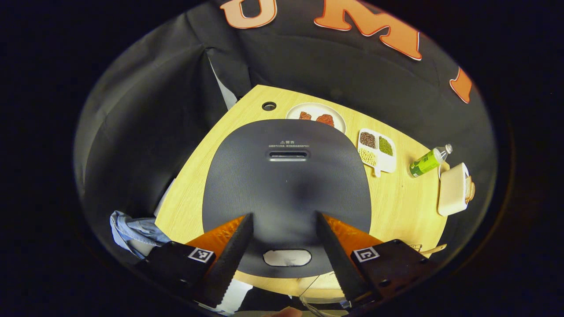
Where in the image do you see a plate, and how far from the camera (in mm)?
(316, 115), 468 mm

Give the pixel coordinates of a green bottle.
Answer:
[427,161]

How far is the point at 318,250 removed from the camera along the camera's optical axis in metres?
0.13

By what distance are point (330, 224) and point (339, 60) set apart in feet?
1.85

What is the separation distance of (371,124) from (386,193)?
313mm

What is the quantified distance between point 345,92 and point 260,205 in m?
0.56

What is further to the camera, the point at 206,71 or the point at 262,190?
the point at 206,71

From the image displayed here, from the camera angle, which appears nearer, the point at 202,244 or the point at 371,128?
the point at 202,244

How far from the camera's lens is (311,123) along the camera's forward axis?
213 mm

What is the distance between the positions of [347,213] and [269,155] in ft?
0.45

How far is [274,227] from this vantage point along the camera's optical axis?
0.15 meters

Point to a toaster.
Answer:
[454, 188]

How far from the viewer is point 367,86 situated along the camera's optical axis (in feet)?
1.24

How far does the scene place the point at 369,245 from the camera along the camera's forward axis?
7.1 cm

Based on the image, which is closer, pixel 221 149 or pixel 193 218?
pixel 221 149

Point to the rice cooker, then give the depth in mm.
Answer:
(286, 189), 169 mm

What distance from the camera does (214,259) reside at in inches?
2.44

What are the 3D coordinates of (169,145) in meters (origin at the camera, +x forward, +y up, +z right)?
(0.679, 0.100, -0.698)

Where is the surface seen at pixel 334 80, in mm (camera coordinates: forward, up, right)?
(447, 360, 212)

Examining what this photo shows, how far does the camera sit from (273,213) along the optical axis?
15.6 centimetres

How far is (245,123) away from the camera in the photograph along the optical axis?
1.570 feet
